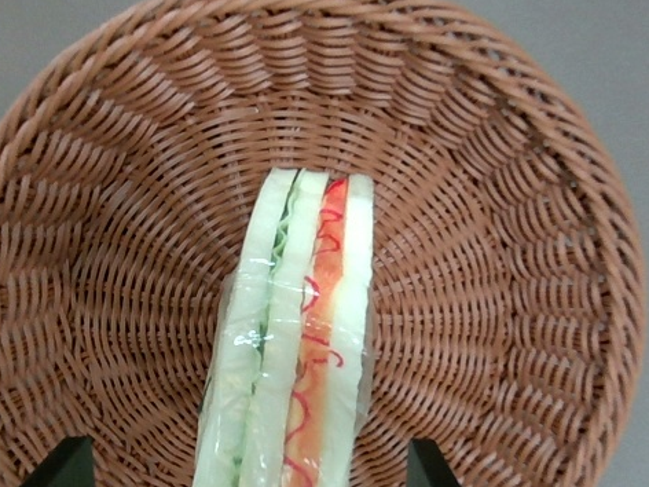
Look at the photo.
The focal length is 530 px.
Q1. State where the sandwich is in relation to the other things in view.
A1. In the wicker basket

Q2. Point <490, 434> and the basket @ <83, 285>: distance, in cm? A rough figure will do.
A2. 22

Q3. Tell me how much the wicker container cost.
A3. I can't tell its price from the photo.

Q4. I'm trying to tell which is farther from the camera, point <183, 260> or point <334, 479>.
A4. point <183, 260>

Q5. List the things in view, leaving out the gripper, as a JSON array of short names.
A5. ["wicker basket", "wrapped sandwich", "grey surface"]

